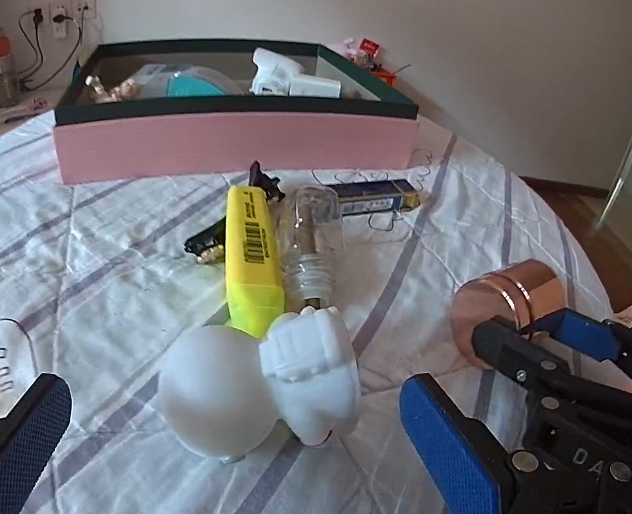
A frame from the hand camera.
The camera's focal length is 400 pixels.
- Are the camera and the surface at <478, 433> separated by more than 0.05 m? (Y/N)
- Y
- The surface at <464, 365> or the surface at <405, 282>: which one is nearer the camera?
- The surface at <464, 365>
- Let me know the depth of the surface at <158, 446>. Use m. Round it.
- 0.12 m
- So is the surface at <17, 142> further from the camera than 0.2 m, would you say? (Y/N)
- Y
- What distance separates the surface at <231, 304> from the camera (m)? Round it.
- 0.17 m
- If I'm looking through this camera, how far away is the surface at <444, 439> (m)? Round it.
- 0.09 m
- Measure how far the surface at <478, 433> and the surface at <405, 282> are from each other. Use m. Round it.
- 0.14 m
